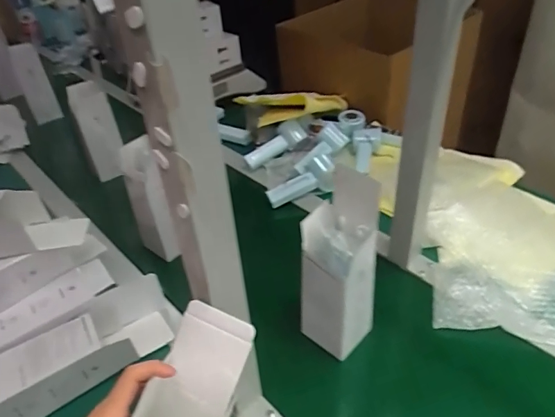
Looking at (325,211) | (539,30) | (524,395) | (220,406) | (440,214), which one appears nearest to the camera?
(220,406)

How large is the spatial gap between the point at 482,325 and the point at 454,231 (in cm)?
17.5

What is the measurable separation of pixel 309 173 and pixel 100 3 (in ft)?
2.95

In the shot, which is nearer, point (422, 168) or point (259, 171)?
point (422, 168)

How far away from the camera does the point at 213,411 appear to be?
40.4 cm

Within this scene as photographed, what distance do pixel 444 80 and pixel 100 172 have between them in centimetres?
68.9

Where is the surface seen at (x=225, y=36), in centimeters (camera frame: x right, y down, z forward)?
(-13.6, -44.5, 114.4)

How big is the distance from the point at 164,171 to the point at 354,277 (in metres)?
0.28

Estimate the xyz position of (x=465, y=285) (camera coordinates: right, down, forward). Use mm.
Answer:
(276, 113, 648)

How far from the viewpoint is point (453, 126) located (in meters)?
1.37

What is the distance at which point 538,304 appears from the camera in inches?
24.69

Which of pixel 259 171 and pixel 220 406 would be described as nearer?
pixel 220 406

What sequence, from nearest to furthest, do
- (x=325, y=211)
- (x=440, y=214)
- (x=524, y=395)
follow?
(x=325, y=211), (x=440, y=214), (x=524, y=395)

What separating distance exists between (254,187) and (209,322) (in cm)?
55.0

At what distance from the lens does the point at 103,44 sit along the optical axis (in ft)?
4.51

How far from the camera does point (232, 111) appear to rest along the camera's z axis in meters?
1.11

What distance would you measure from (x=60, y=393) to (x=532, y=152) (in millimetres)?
1577

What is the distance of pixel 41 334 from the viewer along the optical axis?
558 millimetres

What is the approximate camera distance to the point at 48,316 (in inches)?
23.35

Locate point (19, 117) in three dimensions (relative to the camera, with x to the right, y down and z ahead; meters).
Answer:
(-0.645, -0.228, 1.102)

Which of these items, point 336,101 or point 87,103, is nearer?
point 87,103

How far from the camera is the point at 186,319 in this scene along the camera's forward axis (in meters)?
0.41

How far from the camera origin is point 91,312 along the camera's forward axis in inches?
23.60
